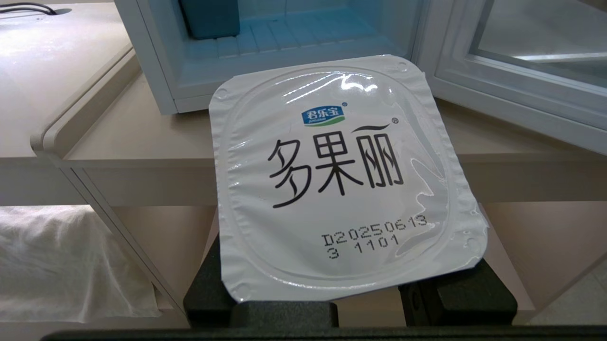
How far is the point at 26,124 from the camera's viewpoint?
42.8 cm

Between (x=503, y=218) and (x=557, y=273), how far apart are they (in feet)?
0.672

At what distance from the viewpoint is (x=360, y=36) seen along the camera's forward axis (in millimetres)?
477

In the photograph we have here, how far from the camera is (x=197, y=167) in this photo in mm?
380

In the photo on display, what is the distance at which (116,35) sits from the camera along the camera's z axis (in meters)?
0.681

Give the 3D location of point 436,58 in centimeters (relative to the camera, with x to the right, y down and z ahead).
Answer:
(16.5, -14.2, 38.6)

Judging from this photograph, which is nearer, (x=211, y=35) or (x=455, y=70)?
(x=455, y=70)

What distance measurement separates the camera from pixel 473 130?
1.289 feet

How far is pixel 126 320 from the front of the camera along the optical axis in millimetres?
758

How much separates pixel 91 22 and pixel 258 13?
0.493 meters

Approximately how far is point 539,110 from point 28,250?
3.312 feet

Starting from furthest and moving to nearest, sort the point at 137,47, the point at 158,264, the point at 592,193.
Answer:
the point at 158,264 → the point at 592,193 → the point at 137,47

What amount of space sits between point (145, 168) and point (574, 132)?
493 millimetres

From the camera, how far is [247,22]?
20.84 inches

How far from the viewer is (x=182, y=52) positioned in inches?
16.70

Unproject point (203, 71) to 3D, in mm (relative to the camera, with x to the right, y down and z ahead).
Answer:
(-136, -133, 412)

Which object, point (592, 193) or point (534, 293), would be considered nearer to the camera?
point (592, 193)
